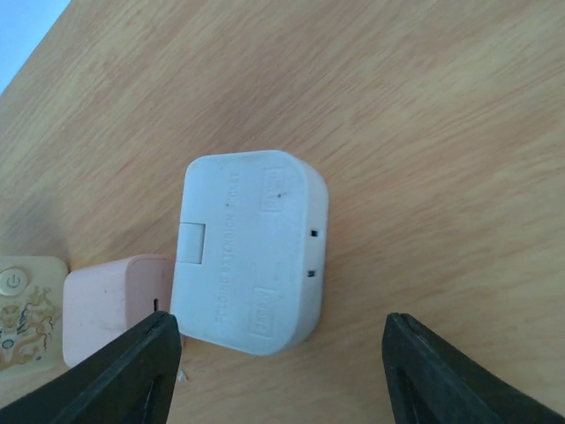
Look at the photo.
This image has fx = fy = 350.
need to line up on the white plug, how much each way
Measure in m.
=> 0.010m to the left / 0.013m up
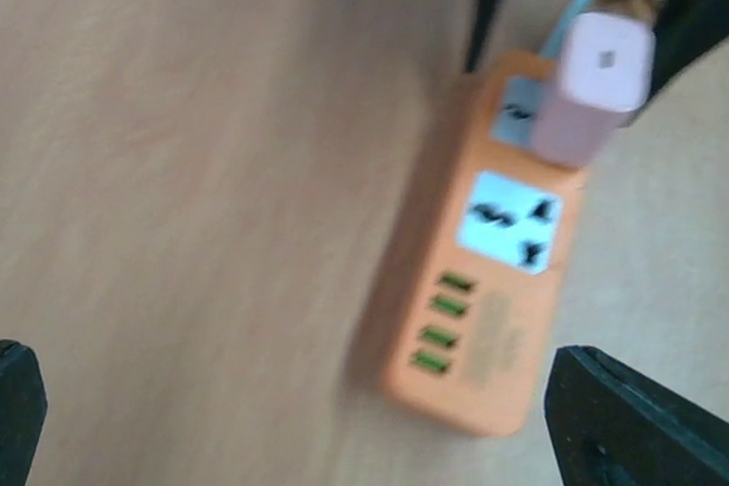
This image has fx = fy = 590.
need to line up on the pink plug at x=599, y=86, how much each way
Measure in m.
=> 0.104m to the right / 0.010m up
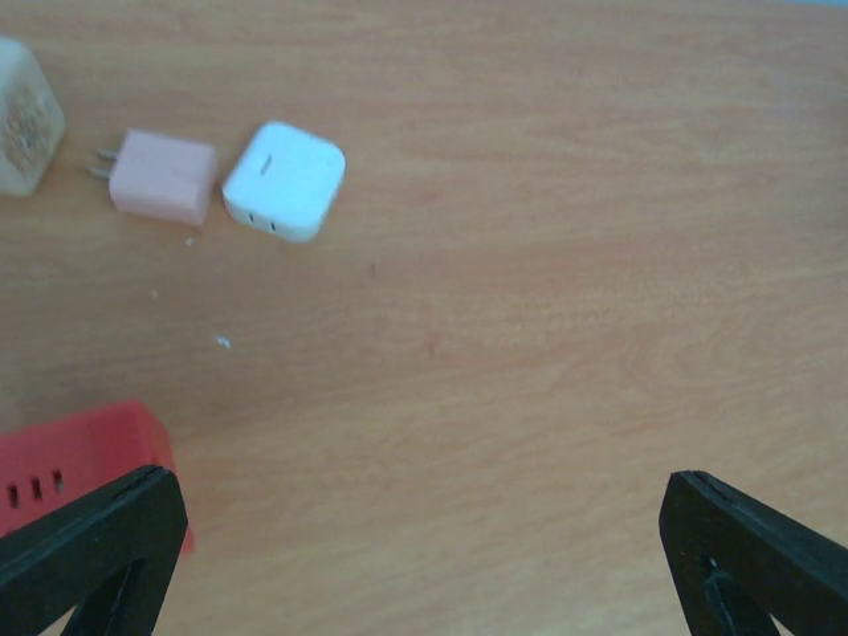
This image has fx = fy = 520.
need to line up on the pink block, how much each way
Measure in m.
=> 0.134m to the left / 0.021m up
